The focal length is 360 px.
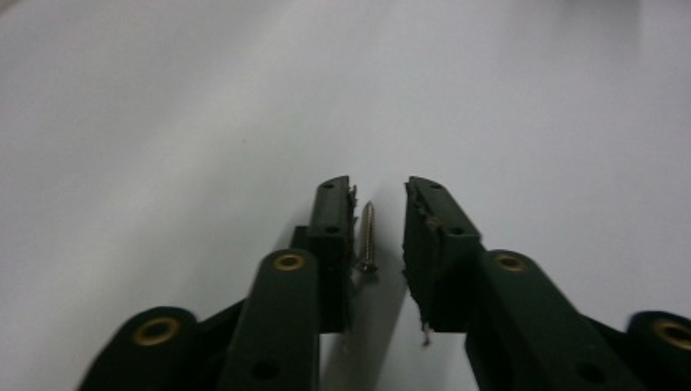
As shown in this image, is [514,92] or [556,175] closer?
[556,175]

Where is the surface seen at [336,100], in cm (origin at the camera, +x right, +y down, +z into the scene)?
(-0.4, -3.9, 14.6)

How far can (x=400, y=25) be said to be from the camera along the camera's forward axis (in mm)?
173

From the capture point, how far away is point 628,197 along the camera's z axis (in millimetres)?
135

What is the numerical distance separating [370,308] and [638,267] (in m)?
0.095

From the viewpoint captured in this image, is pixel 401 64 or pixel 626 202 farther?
pixel 401 64

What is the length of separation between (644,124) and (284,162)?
0.517 feet

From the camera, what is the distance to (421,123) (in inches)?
5.65

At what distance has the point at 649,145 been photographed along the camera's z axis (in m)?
0.149

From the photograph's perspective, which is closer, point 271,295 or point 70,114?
point 271,295

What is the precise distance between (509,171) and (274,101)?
0.096m

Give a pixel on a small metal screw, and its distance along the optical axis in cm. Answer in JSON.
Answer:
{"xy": [367, 237], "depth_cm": 11.5}

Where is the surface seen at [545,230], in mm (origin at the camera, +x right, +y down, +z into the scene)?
(71, 12, 125)

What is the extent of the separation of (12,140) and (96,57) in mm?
46

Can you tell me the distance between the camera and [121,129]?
0.129 metres

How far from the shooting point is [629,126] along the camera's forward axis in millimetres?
153

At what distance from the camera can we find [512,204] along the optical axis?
5.08 inches

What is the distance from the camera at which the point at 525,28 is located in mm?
180
